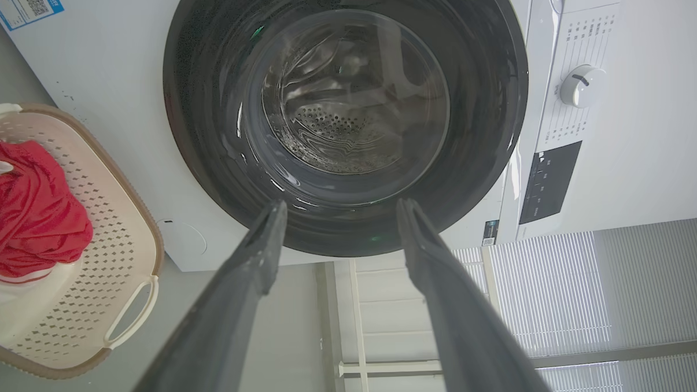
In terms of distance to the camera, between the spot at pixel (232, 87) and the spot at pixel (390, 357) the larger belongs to the spot at pixel (390, 357).
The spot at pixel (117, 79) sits 40.5 centimeters from the camera.
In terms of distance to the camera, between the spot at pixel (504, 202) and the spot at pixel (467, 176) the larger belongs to the spot at pixel (504, 202).
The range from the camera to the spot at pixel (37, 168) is 35.1 centimeters.
